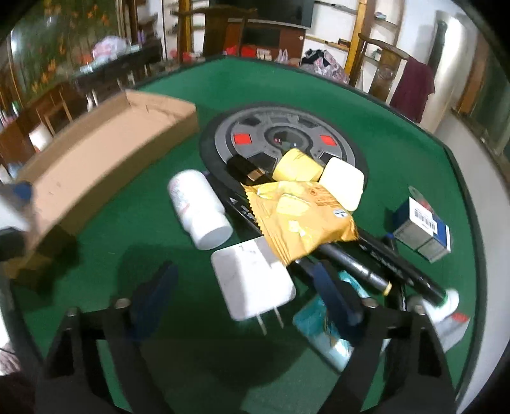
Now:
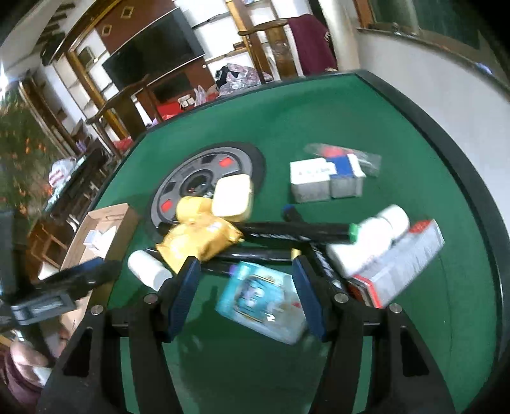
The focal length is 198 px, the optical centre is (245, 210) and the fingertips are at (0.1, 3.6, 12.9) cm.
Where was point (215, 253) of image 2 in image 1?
[323, 243]
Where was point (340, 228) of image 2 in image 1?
[439, 290]
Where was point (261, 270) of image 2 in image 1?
[361, 291]
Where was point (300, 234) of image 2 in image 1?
[410, 275]
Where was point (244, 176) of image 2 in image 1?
[358, 172]
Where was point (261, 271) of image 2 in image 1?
[362, 292]
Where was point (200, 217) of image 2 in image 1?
[318, 188]
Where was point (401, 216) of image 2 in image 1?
[456, 302]
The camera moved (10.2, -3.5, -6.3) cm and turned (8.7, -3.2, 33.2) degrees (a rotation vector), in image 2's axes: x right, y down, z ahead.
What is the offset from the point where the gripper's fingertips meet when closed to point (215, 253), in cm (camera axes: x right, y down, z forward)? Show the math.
Match in image 1: (323, 243)
Lens distortion: small
With the camera's turn undone = (323, 243) rotated by (-8.7, 3.2, -33.2) degrees = (351, 220)
Disparity in x = 351 - 215 = 136 px
Pixels from centre = 351 - 245 = 106 px
Depth = (focal length * move right - pixels from centre * move ahead) / disparity = (198 * 10.2 - 106 * (-6.3)) / 136 = (2019.6 - (-667.8)) / 136 = 2687.4 / 136 = 19.8 cm
Right of the camera ~ -3.0 cm
Down from the camera ~ 4.5 cm
Offset = (right, down, depth) - fingertips = (-3.0, 4.5, 19.8) - (0.1, 3.6, 12.9) = (-3.1, 0.9, 6.9) cm
Between the fingers? no
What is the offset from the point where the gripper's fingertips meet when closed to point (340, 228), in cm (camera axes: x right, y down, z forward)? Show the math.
Match in image 1: (439, 290)
Lens distortion: too large to triangulate
Depth by eye ~ 14.4 cm
Right of the camera ~ 7.6 cm
Down from the camera ~ 1.5 cm
Offset = (right, down, depth) - fingertips = (7.6, 1.5, 14.4) - (0.1, 3.6, 12.9) = (7.5, -2.1, 1.5) cm
Between the fingers? no
